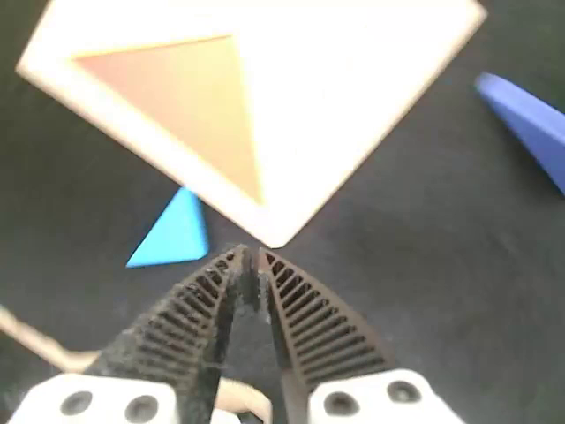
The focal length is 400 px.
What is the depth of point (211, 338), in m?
0.094
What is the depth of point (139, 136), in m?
0.166
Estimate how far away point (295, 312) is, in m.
0.102
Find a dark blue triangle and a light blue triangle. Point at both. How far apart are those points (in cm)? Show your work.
Dark blue triangle: pixel (530, 109), depth ≈ 15.8 cm
Light blue triangle: pixel (172, 233), depth ≈ 17.6 cm
Gap across the image ≈ 15.4 cm
Depth gap = 17.6 - 15.8 = 1.8 cm
Distance = √(gap across the image² + depth gap²) = √(15.4² + 1.8²) = 15.5 cm
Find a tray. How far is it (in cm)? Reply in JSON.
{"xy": [353, 98], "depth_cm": 16.4}
